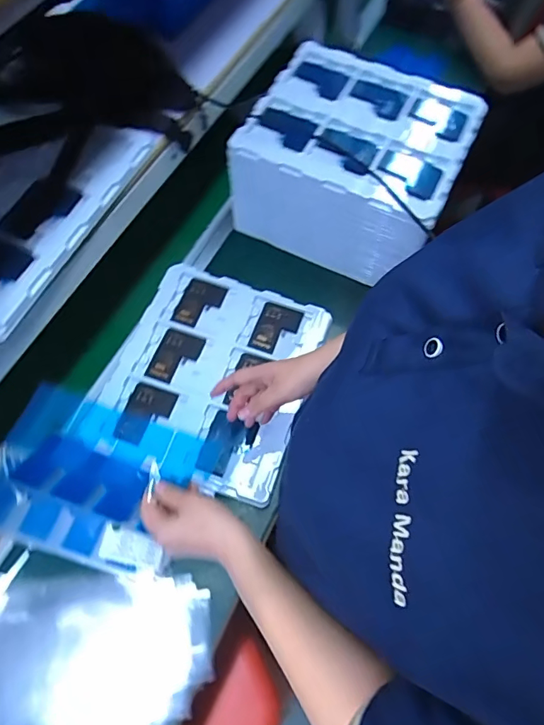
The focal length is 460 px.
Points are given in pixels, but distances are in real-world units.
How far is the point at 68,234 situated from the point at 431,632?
526 millimetres

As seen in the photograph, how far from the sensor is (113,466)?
627 mm

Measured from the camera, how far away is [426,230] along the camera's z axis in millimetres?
638

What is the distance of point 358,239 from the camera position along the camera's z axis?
71.7 centimetres

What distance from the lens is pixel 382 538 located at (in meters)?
0.228

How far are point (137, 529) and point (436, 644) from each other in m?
0.462

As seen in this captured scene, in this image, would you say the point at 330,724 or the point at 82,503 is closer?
the point at 330,724

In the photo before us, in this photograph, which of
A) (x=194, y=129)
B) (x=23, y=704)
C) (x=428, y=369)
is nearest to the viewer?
(x=428, y=369)

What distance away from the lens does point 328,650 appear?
0.347 m

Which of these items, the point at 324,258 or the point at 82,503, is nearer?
the point at 82,503

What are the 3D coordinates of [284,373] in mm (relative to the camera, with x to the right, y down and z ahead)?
(15, 13, 552)

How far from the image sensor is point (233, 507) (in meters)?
0.638

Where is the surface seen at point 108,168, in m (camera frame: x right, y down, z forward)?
(-0.203, -0.240, 0.575)

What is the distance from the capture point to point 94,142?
23.32 inches

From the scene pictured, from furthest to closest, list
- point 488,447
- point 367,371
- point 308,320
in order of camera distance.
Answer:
1. point 308,320
2. point 367,371
3. point 488,447

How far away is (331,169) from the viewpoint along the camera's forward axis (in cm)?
66.5

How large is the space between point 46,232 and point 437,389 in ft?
1.580

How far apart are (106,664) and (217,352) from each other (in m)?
0.428

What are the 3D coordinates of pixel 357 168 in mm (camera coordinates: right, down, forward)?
(122, -280, 665)

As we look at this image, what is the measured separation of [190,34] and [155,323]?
435mm

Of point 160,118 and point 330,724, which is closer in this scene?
point 330,724

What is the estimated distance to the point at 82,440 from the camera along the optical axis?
646 millimetres

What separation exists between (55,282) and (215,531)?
1.081 feet
